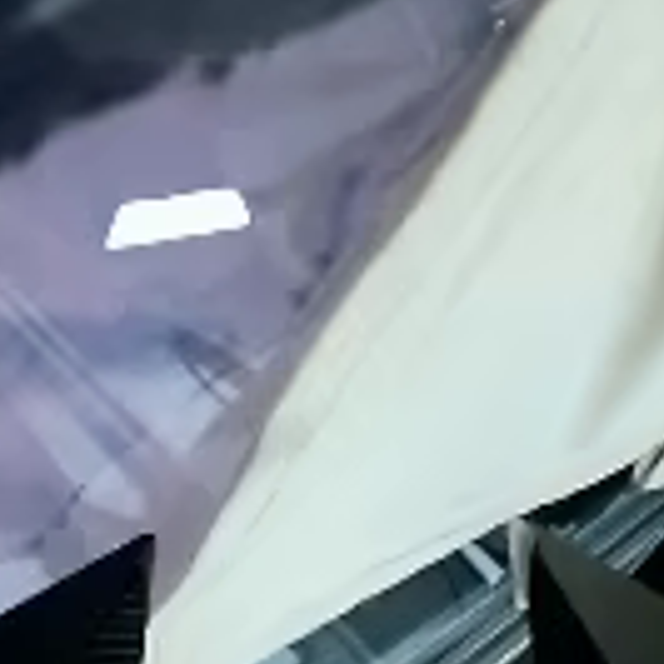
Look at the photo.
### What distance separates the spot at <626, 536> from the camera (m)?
0.696 m.

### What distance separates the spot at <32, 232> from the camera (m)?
0.158 m.

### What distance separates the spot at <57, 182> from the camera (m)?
0.156 m.

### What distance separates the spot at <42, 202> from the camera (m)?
0.156 m.

